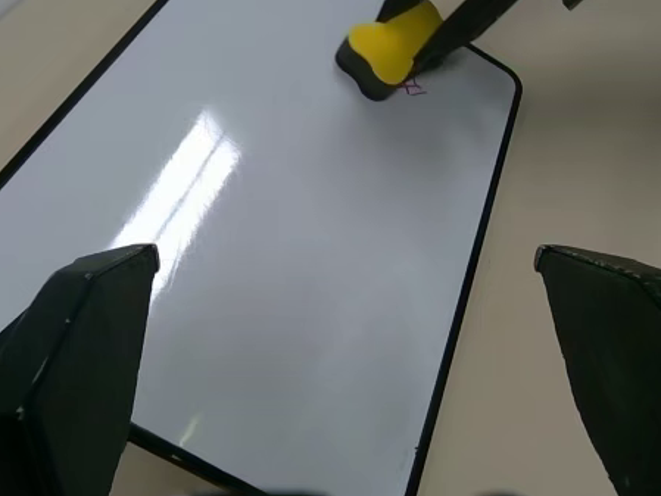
Question: If I'm looking through this camera, how far away is the spot at pixel (240, 190)?
Answer: ~0.24m

Question: distance camera the spot at pixel (579, 359)
Answer: ~0.09m

Question: What's the camera's distance to the spot at pixel (318, 384)?
Answer: ~0.23m

Question: what is distance of the spot at pixel (84, 181) to the camera
Answer: ~0.22m

Question: So how far away from us is the spot at pixel (417, 243) in this picture?
Answer: ~0.27m

